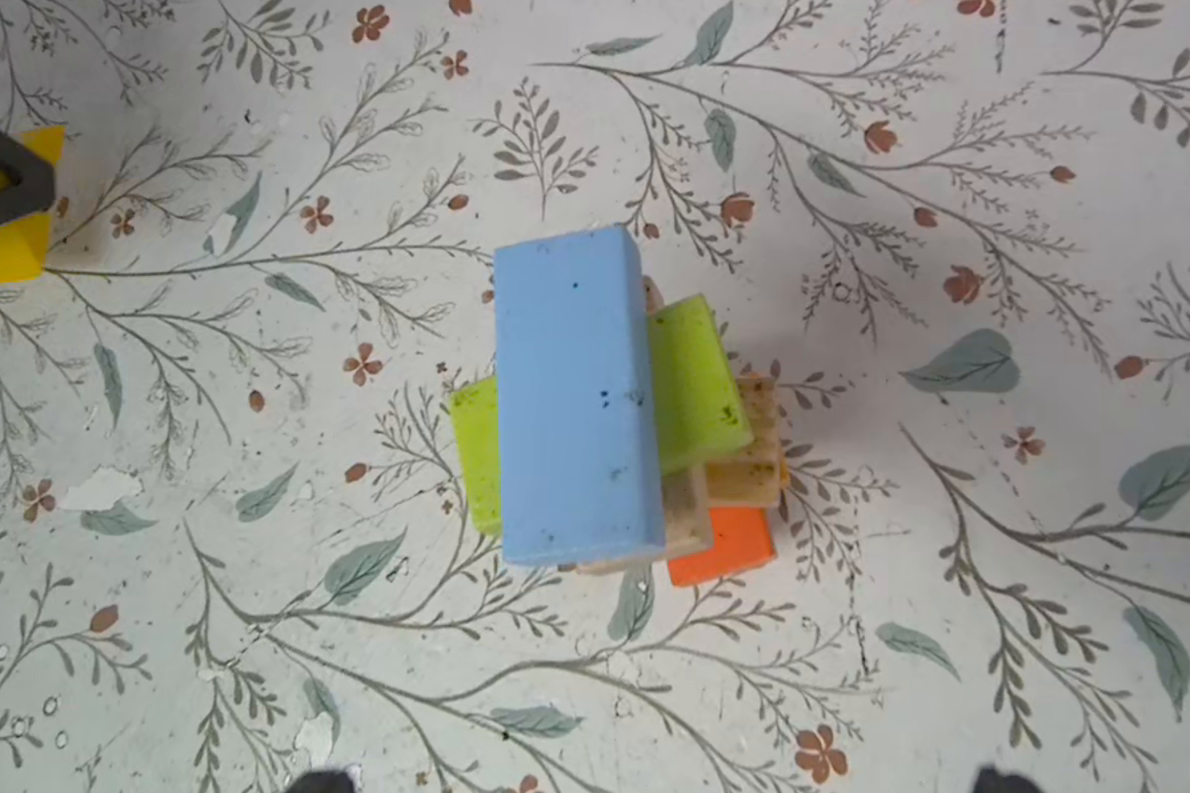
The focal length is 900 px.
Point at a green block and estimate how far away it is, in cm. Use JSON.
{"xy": [696, 383], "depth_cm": 18.5}
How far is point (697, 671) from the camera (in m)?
0.266
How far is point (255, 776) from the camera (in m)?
0.284
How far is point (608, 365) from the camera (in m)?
0.174
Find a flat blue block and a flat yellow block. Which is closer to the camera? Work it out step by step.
Flat blue block: pixel (572, 396), depth: about 17.3 cm
Flat yellow block: pixel (12, 257), depth: about 33.8 cm
Comparison: 17.3 < 33.8
Closer: flat blue block
